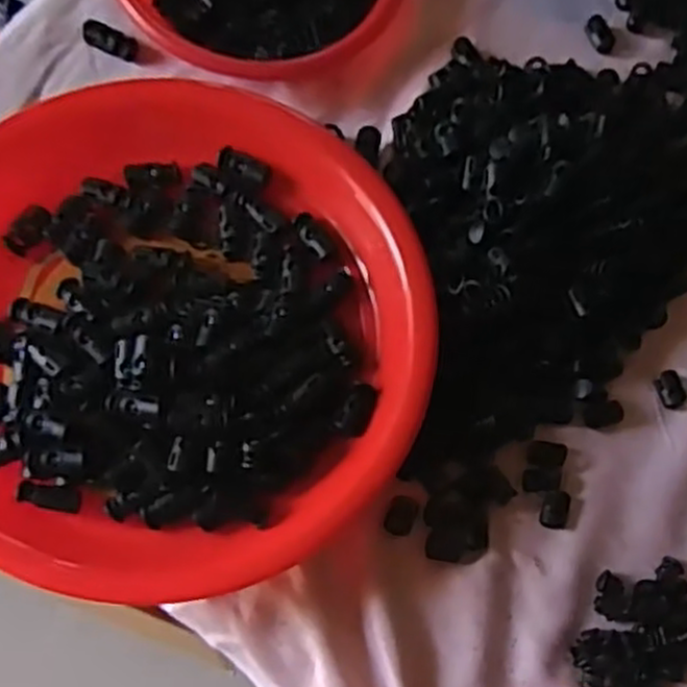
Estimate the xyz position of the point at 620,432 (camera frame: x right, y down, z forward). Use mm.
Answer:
(152, 49, 406)

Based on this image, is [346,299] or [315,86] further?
[315,86]

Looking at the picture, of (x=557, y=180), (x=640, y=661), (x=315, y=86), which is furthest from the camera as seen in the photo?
(x=315, y=86)

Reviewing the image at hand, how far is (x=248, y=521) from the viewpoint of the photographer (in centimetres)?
37.5

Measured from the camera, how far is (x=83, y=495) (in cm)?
38.7

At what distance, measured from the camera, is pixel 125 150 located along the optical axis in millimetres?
451

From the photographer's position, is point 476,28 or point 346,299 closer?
point 346,299

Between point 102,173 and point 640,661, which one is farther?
point 102,173

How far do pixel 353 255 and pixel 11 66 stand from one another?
0.707 feet

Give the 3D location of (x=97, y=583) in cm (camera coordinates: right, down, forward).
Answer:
(-11.1, 11.4, 36.3)

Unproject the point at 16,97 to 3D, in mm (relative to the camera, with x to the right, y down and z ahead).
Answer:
(-167, -120, 487)

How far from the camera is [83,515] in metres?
0.384

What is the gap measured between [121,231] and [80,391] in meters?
0.089

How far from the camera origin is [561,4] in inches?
19.85

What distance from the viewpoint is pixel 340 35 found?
0.495 meters

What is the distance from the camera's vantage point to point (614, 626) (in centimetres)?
36.8

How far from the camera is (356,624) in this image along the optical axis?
0.372m

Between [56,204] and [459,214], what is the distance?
0.668 feet

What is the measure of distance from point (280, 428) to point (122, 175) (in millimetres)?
160

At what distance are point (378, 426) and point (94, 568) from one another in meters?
0.147

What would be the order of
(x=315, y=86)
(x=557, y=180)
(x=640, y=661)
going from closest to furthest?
(x=640, y=661) → (x=557, y=180) → (x=315, y=86)

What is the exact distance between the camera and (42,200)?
0.447 metres

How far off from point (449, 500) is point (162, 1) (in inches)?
12.39
